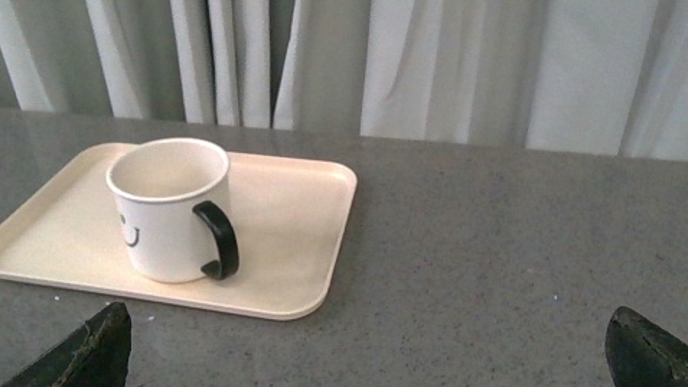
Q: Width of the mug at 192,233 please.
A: 8.3 centimeters
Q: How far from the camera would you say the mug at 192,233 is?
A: 43.9 centimeters
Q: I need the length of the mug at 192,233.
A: 12.1 centimeters
